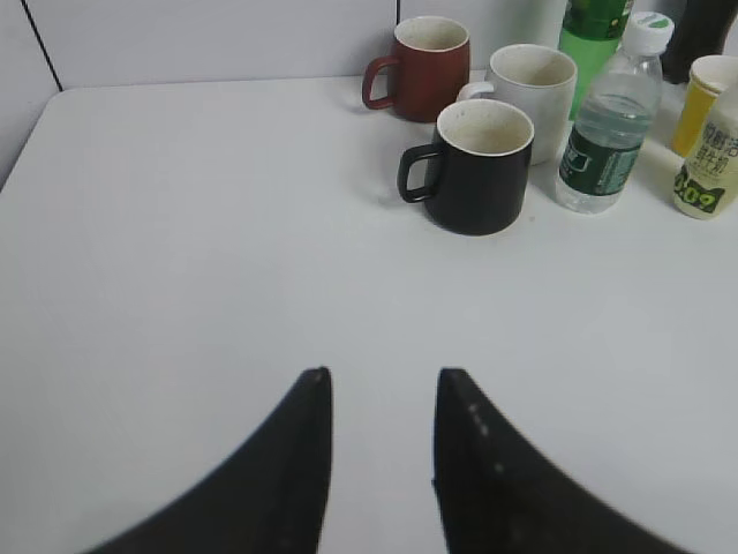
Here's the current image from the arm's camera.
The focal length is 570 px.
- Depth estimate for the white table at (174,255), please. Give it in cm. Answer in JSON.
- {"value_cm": 48.1}
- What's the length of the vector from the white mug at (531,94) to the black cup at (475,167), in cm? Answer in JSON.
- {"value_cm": 12.0}
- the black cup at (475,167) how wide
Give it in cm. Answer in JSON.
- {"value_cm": 10.3}
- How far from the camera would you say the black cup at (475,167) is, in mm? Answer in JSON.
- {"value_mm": 451}
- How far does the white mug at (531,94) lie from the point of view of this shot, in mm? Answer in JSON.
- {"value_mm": 518}
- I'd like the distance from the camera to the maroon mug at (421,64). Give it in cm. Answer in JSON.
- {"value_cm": 57.3}
